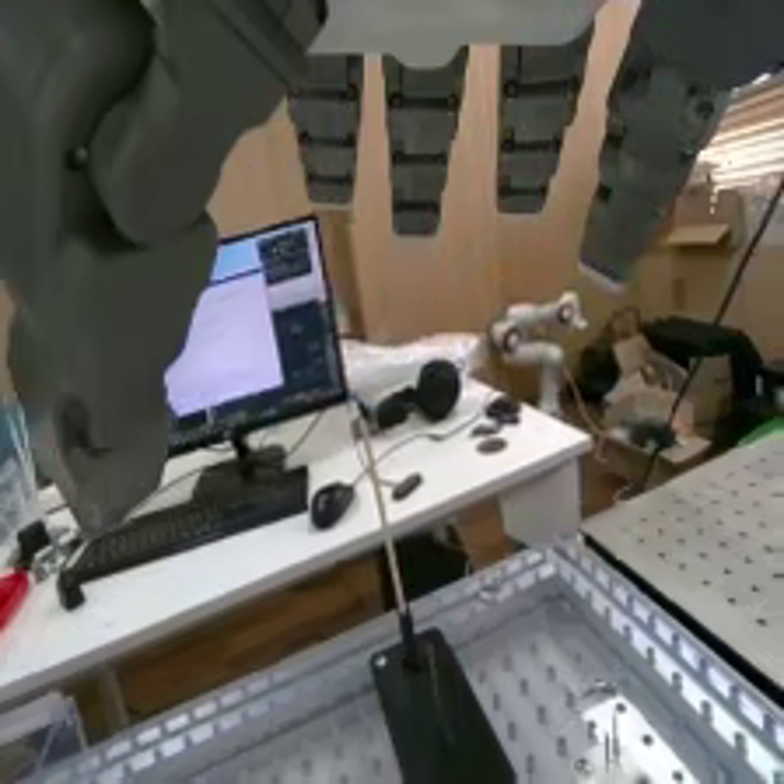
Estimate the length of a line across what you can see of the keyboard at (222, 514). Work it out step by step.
Actual size ~ 43.5 cm
Edges: (74, 562), (307, 487)
Apparent size = sqrt((307 - 74)**2 + (562 - 487)**2) = 245 px
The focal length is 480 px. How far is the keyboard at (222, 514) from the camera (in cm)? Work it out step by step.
Distance = focal length * actual size / apparent size = 480 * 43.5 / 245 = 85.2 cm
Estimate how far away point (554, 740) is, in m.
0.331
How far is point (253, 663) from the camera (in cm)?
175.8
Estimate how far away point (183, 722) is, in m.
0.420
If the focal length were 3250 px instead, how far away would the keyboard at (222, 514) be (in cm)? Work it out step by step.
Distance = focal length * actual size / apparent size = 3250 * 43.5 / 245 = 577.0 cm
